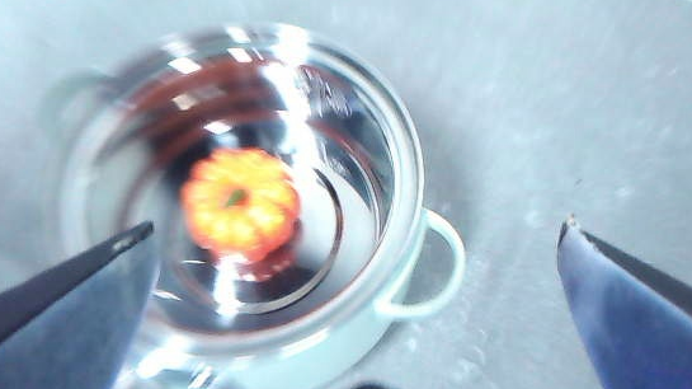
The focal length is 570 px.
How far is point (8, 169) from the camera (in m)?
0.500
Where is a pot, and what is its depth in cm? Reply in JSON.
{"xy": [232, 332], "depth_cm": 31.3}
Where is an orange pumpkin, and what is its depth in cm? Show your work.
Position in the image: (239, 195)
Edges: (183, 205), (299, 205)
Span in the image = 299 − 183 = 116 px
Physical span ≈ 7.7 cm
Distance = focal length × physical span / span in the image = 570 × 7.7 / 116 = 37.8 cm
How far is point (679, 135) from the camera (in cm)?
54.2
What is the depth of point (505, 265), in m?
0.472
